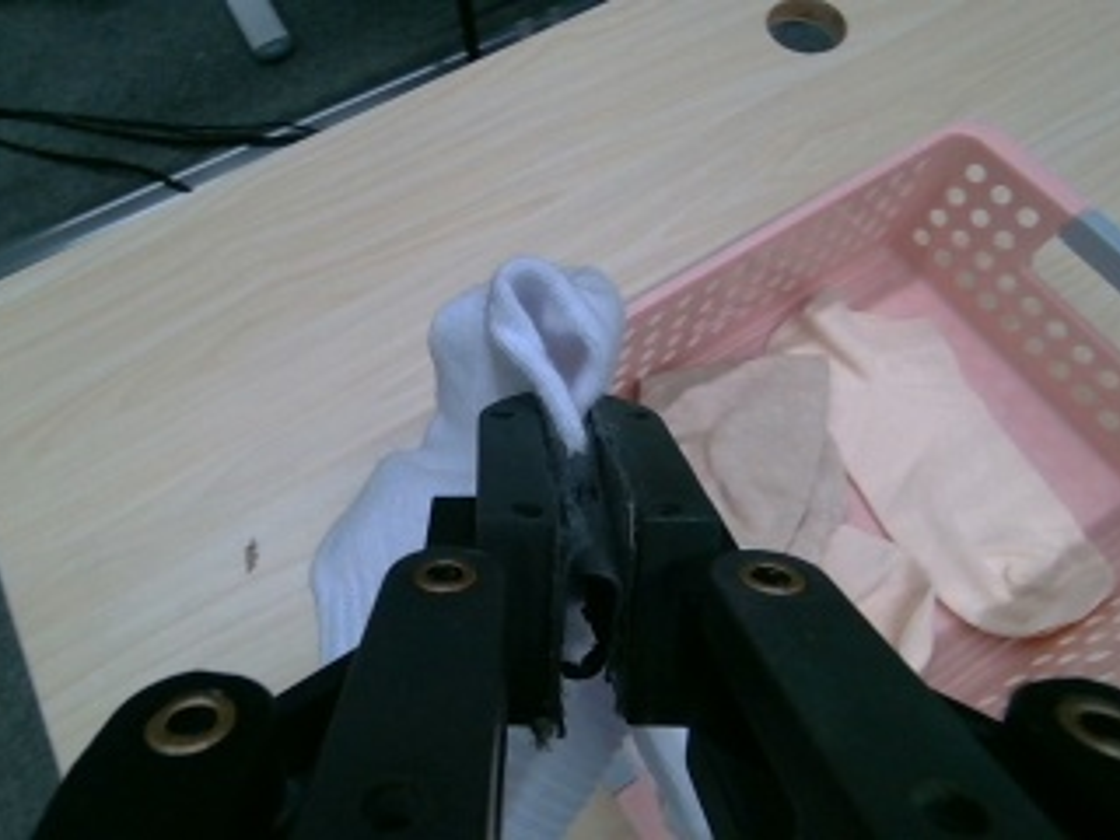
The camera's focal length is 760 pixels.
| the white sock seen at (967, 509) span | 17.6 cm |
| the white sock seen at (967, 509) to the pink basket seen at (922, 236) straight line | 14.0 cm |
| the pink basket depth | 38.5 cm |
